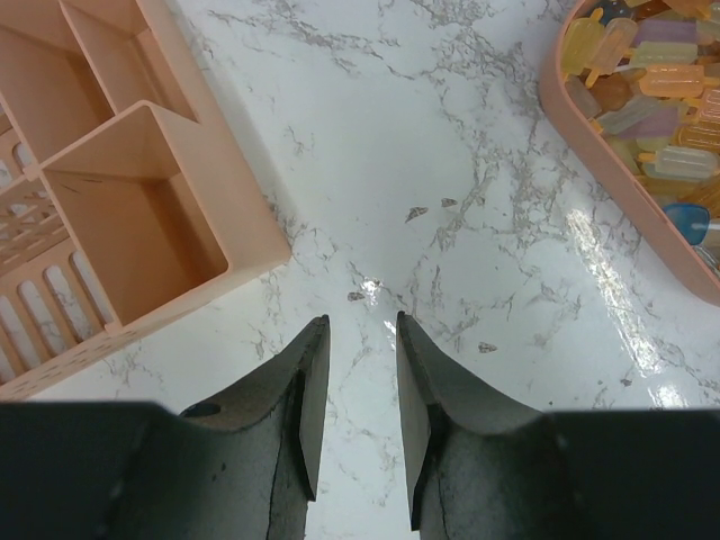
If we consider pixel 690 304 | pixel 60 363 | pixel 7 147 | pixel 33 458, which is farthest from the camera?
pixel 7 147

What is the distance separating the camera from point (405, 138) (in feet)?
0.857

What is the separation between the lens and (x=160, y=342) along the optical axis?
0.296 metres

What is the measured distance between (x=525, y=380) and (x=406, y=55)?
206 millimetres

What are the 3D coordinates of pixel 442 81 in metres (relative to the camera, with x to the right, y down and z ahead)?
(0.044, -0.110, 0.255)

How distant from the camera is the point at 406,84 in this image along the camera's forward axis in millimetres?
258

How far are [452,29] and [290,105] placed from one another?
0.104 metres

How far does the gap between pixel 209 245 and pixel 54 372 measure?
0.370ft

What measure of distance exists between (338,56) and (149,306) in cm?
17.7

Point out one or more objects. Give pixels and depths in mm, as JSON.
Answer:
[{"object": "marble table", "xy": [450, 169], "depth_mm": 259}, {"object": "peach organizer", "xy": [135, 224], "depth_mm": 244}]

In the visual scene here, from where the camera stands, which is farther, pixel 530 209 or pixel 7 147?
pixel 7 147

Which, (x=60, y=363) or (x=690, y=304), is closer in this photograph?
(x=60, y=363)

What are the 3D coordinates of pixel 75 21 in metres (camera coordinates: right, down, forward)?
(-0.145, -0.124, 0.218)

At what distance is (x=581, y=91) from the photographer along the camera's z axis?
0.730ft

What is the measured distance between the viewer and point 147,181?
0.882 ft

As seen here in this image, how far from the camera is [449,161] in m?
0.259

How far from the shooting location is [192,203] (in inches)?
11.01

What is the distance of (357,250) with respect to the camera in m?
0.272
